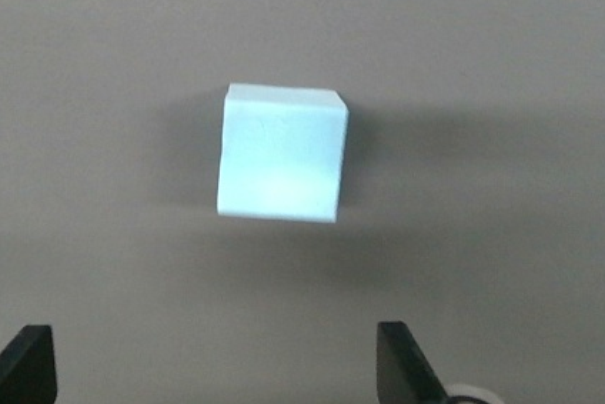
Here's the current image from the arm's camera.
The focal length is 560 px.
In this wrist-cam shot, is the blue block right of the fingers?
Answer:
Yes.
How far does the camera sit from the blue block?
Answer:
Approx. 25.7 cm.
Which way in the onboard image, up or down, gets the tool pointing at the blue block?
Answer:
Up.
